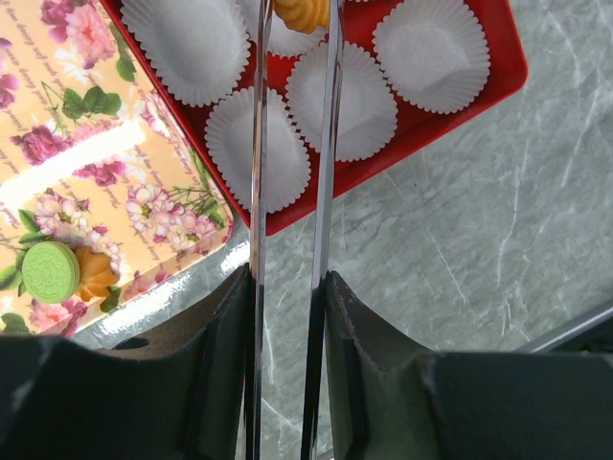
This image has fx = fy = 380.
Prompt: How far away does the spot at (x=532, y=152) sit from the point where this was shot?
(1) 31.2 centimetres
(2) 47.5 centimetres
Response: 1

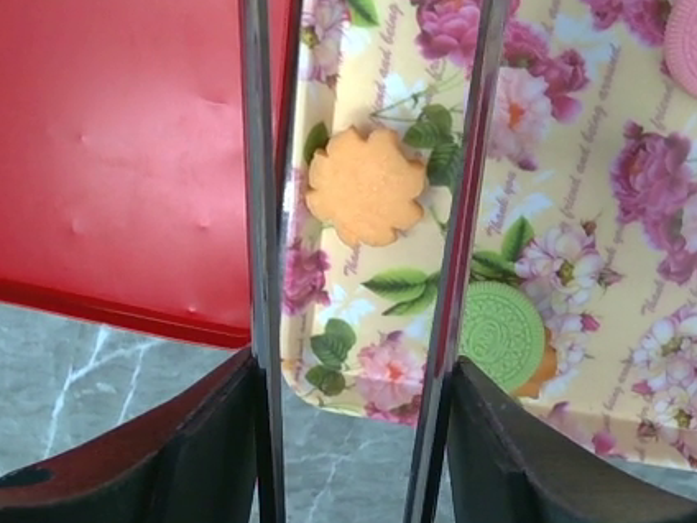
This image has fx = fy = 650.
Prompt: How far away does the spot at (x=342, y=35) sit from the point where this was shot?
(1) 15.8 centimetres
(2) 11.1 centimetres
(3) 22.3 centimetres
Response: 3

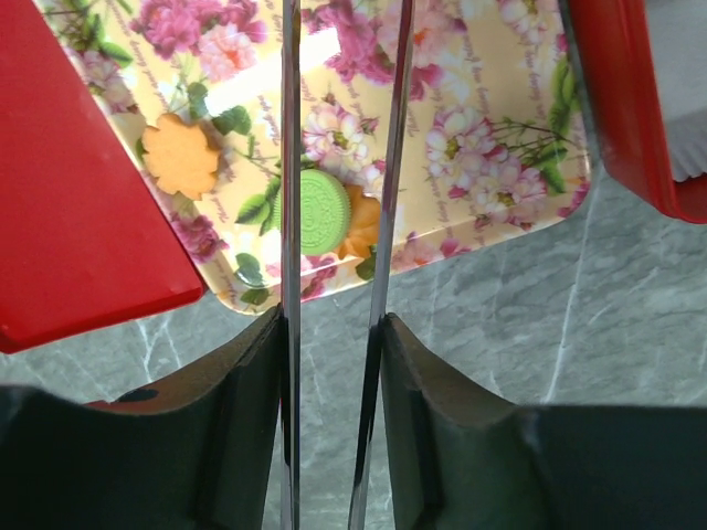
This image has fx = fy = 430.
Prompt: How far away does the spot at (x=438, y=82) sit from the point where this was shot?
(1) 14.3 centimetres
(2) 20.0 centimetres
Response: 2

